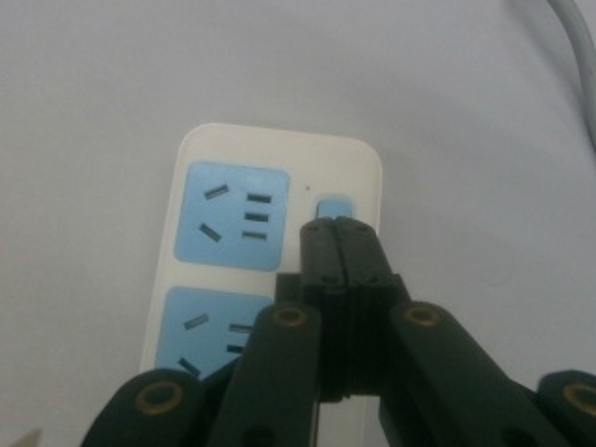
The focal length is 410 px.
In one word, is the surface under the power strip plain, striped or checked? plain
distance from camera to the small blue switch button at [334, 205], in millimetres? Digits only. 135
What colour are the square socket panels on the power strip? light blue
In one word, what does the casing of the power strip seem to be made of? plastic
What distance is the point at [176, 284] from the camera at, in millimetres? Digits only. 128
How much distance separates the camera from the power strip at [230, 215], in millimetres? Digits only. 133
